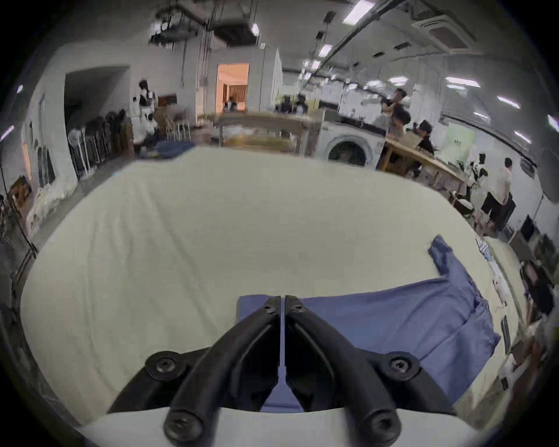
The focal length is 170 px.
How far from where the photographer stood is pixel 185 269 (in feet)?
0.769

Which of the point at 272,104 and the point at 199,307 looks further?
the point at 272,104

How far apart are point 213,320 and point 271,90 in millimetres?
6347

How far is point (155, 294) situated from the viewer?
189 millimetres

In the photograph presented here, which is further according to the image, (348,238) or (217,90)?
(217,90)

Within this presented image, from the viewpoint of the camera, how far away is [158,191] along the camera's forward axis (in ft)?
1.283

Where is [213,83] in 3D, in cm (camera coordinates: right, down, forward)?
(-228.5, -487.1, 409.0)

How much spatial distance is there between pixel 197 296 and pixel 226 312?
0.167 feet

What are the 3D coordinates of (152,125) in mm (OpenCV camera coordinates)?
(-2448, -1889, 2194)

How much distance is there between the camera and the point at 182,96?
3704 millimetres

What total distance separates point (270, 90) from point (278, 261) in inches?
245.35

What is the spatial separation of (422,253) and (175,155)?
98.0 cm

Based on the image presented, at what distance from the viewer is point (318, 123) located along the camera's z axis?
3.711 feet

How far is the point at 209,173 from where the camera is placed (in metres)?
0.512

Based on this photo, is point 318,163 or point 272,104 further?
point 272,104

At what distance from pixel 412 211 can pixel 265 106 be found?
19.652 ft

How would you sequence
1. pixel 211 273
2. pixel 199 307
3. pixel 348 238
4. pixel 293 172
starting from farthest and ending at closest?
1. pixel 293 172
2. pixel 348 238
3. pixel 211 273
4. pixel 199 307

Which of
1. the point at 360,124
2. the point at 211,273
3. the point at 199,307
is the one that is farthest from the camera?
the point at 360,124

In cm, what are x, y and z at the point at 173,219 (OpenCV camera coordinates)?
(-23.2, -1.0, 31.7)

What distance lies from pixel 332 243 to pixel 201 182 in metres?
0.400

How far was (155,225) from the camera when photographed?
294 mm

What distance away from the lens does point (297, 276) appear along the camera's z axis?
0.848 feet

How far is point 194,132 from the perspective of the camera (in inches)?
145.29
